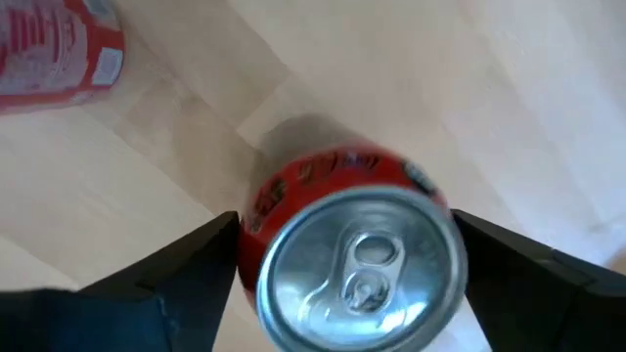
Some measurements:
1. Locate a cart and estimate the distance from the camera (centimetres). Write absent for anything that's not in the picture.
absent
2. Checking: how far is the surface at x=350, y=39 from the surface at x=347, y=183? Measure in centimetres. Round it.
~13 centimeters
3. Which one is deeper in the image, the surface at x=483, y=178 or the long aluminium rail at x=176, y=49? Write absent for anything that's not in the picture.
absent
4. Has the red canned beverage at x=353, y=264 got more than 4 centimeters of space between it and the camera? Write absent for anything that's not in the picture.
Yes
